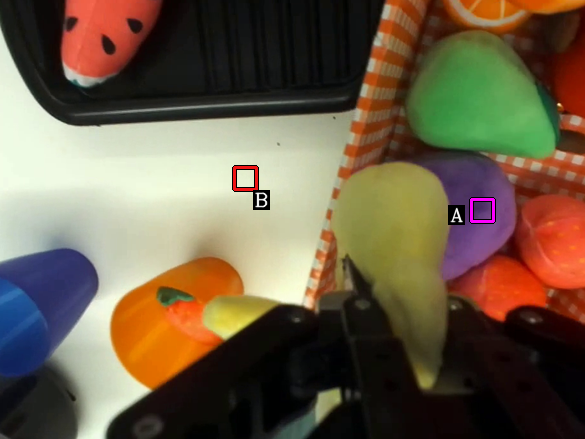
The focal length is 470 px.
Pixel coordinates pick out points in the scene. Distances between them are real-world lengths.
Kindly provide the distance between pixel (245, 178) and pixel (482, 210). 6.4 inches
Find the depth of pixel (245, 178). 13.1 inches
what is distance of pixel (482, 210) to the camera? 9.4 inches
